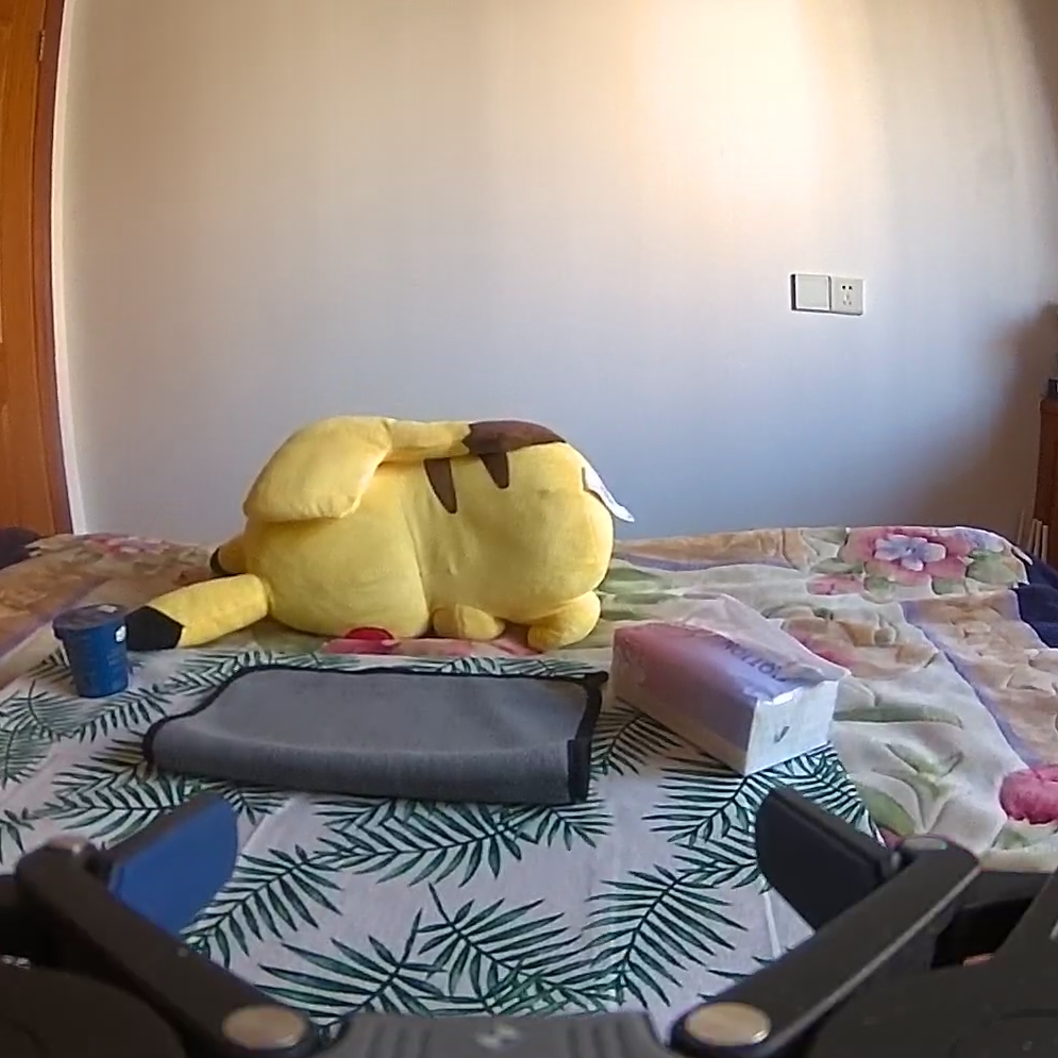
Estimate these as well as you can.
In an upside-down mirrored copy of this picture, flipped only top to bottom, which half holds the pink tissue pack: left or right?
Answer:
Right.
If a text caption were centered exactly between the pink tissue pack and the yellow plush toy, on which side of the caption would the pink tissue pack be: right or left?
Answer:
Right.
To move the grey towel located at (369, 732) to the centre of the picture, should it be slid right or left?
Answer:
Right.
If the camera fired its flash, would the pink tissue pack catch more of that light than the yellow plush toy?
Answer:
Yes.
